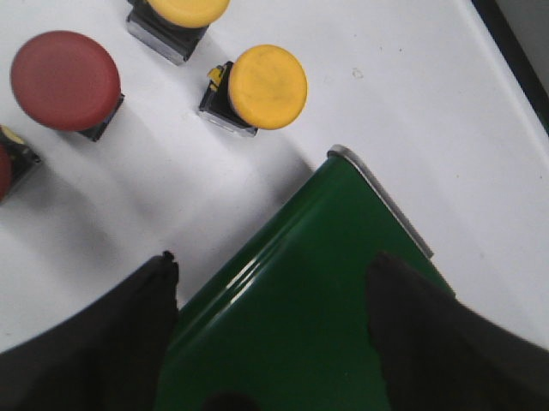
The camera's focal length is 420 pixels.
width across the yellow button @ x=268, y=80 = 1.4 in
the red button @ x=65, y=80 camera range = 6.3 in
